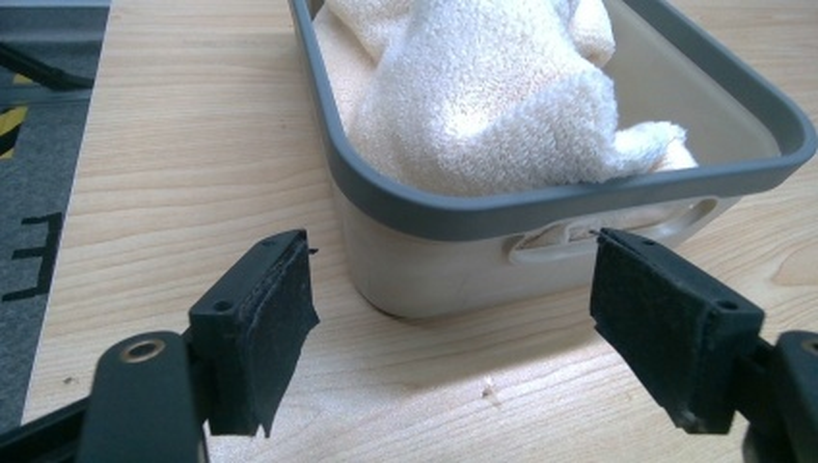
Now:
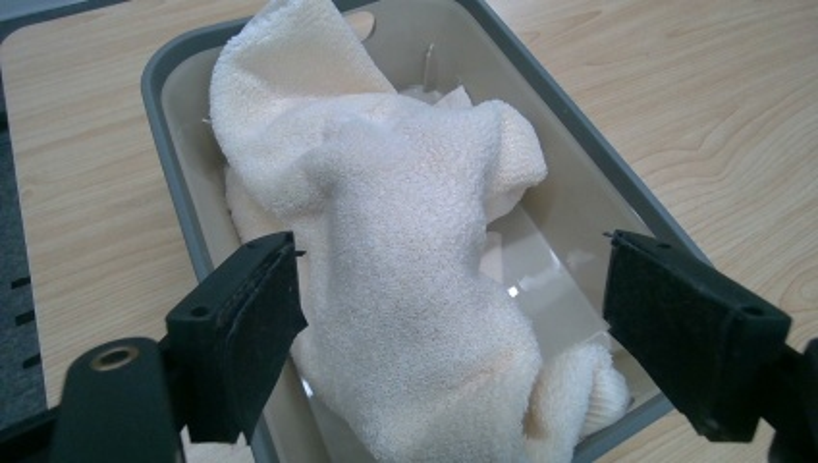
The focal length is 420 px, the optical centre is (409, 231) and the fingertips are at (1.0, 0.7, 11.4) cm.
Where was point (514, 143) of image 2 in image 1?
[587, 8]
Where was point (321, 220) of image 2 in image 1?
[405, 19]
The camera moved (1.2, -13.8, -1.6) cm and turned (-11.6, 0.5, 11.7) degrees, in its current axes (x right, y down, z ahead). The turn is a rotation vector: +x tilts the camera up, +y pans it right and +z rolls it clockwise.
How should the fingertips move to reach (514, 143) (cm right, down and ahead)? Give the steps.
Match in image 1: (587, 8)
Lens distortion: small
Without the rotation = (587, 8) rotated by (11.6, -0.5, -11.7) degrees = (544, -153)
Shift in y = -153 − 143 = -296 px
Pixels from centre = -153 − 231 = -384 px
Depth = (focal length × move down − pixels from centre × move ahead) ÷ shift = (420 × (-13.8) − (-384) × (-1.6)) ÷ (-296) = (-5796 − 614.4) ÷ (-296) = -6410.4 ÷ (-296) = 21.7 cm
Right of the camera = (x − centre x) × depth ÷ focal length = (514 − 409) × 21.7 ÷ 420 = 5.4 cm
Down from the camera = (y − centre y) × depth ÷ focal length = (143 − 231) × 21.7 ÷ 420 = -4.5 cm
Offset = (right, down, depth) − fingertips = (5.4, -4.5, 21.7) − (1.0, 0.7, 11.4) = (4.4, -5.2, 10.3) cm
Between the fingers? no
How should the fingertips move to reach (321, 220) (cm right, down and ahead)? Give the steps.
Match in image 1: (405, 19)
Lens distortion: small
Without the rotation = (405, 19) rotated by (11.6, -0.5, -11.7) degrees = (342, -95)
Shift in y = -95 − 220 = -315 px
Pixels from centre = -95 − 231 = -326 px
Depth = (focal length × move down − pixels from centre × move ahead) ÷ shift = (420 × (-13.8) − (-326) × (-1.6)) ÷ (-315) = (-5796 − 521.6) ÷ (-315) = -6317.6 ÷ (-315) = 20.1 cm
Right of the camera = (x − centre x) × depth ÷ focal length = (321 − 409) × 20.1 ÷ 420 = -4.2 cm
Down from the camera = (y − centre y) × depth ÷ focal length = (220 − 231) × 20.1 ÷ 420 = -0.5 cm
Offset = (right, down, depth) − fingertips = (-4.2, -0.5, 20.1) − (1.0, 0.7, 11.4) = (-5.2, -1.2, 8.7) cm
Between the fingers? no
